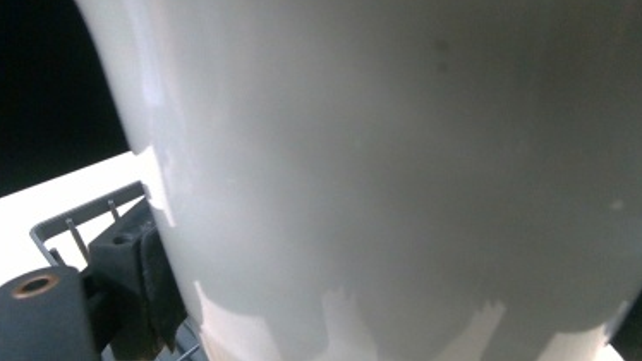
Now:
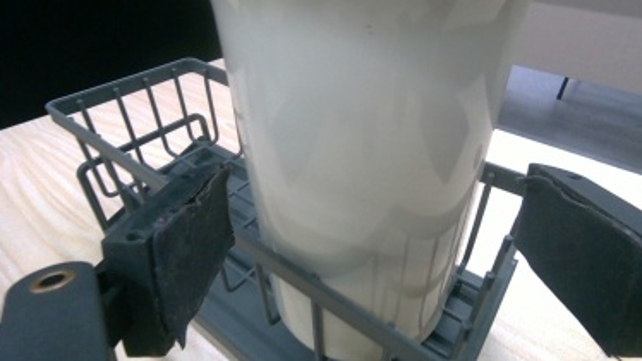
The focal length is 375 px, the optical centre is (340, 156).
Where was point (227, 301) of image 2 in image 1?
out of view
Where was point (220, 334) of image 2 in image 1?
out of view
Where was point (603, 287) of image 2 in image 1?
on the gripper
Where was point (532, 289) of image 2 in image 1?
out of view
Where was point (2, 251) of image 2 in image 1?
out of view
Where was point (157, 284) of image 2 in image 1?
on the gripper
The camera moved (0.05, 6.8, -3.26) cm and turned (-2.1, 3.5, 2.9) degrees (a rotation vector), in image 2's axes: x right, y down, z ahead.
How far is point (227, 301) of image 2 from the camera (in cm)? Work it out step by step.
Match in image 1: out of view, so can't triangulate
Depth by eye ≈ 19.9 cm
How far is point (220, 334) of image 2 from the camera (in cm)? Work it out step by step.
Match in image 1: out of view, so can't triangulate
Depth by eye ≈ 18.9 cm
